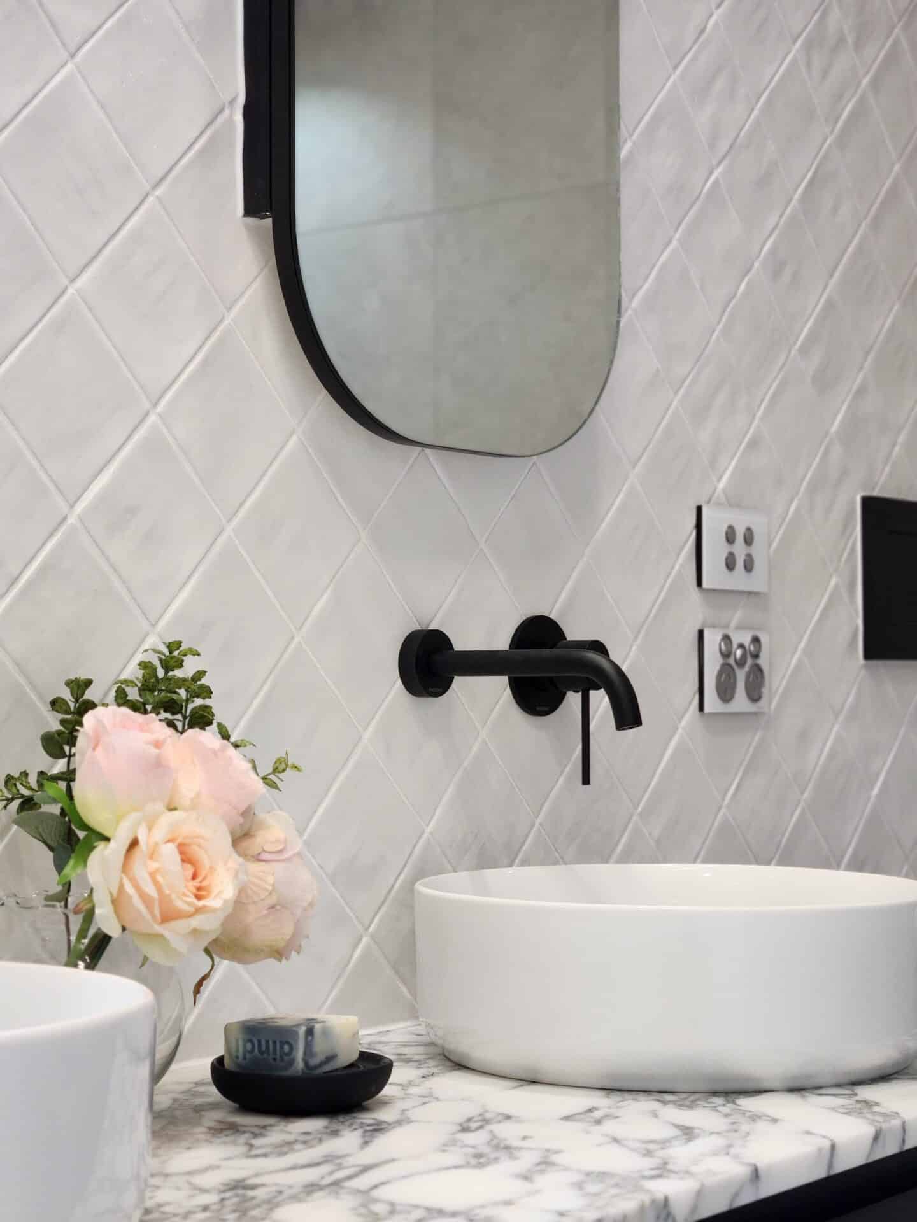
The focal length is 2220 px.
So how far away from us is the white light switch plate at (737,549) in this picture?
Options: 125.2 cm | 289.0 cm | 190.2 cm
190.2 cm
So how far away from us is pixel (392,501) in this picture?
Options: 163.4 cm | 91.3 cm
163.4 cm
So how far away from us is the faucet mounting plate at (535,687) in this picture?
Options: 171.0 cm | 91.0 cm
171.0 cm
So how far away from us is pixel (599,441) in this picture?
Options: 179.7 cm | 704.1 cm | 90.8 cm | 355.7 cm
179.7 cm
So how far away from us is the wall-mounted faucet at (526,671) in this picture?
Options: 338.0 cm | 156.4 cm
156.4 cm
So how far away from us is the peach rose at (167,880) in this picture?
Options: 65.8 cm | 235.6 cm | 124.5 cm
124.5 cm
